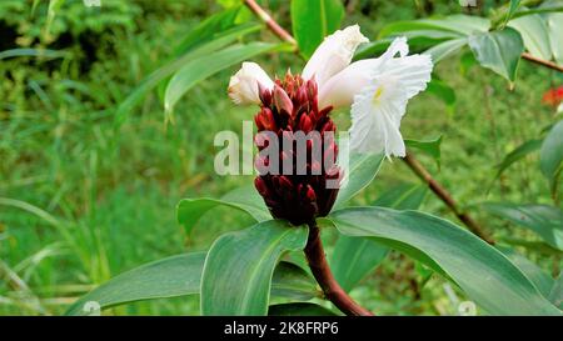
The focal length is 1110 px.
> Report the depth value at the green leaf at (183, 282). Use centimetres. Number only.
72.3
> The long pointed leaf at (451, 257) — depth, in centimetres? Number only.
65.5
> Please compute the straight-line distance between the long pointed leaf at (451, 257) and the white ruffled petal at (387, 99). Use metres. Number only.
0.103
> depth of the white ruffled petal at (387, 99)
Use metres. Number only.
0.671
